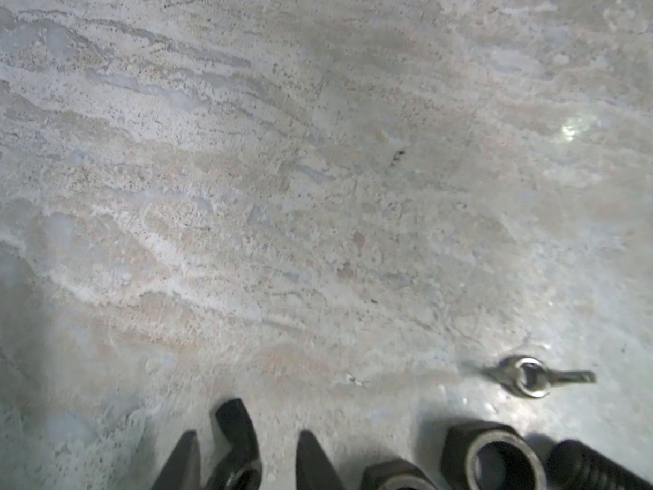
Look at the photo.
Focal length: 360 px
**Question:** Out of the black wing nut located at column 234, row 466 and the spot at pixel column 585, row 44, which is closer in?
**Answer:** The black wing nut located at column 234, row 466.

**Question:** State how much farther from the camera the spot at pixel column 612, row 189 is than the spot at pixel column 60, row 130. Report lengths in inches.
**Answer:** About 1.0 inches.

**Question:** The spot at pixel column 130, row 251 is how far from the camera, in inches?
**Answer:** About 5.1 inches.

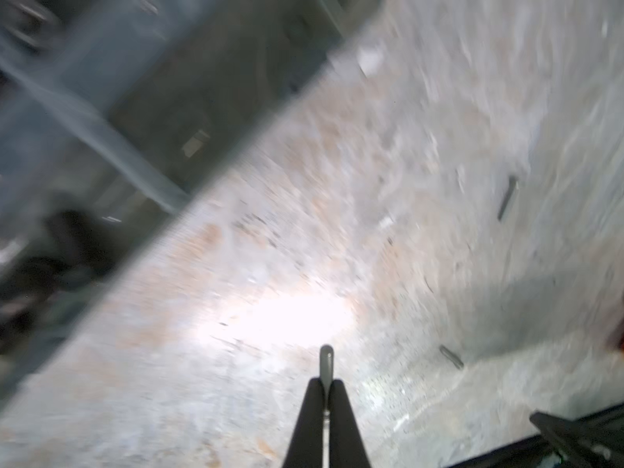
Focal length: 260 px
**Question:** Out of the spot at pixel column 267, row 416 and the grey marbled bench located at column 358, row 121, which is closer in?
**Answer:** The grey marbled bench located at column 358, row 121.

**Question:** The spot at pixel column 463, row 296 is how far from the camera, in inches?
**Answer:** About 10.1 inches.

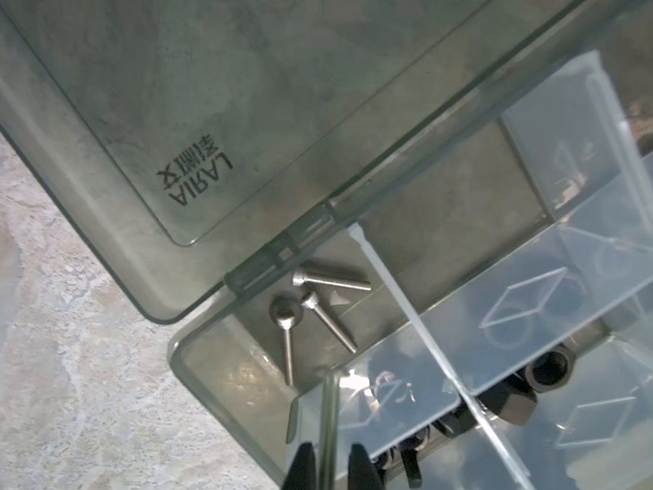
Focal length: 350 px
**Question:** Out of the thin silver screw located at column 289, row 351 and the spot at pixel column 395, row 1, which is closer in?
**Answer:** The spot at pixel column 395, row 1.

**Question:** The spot at pixel column 531, row 284 is how far from the camera, in inches?
**Answer:** About 5.1 inches.

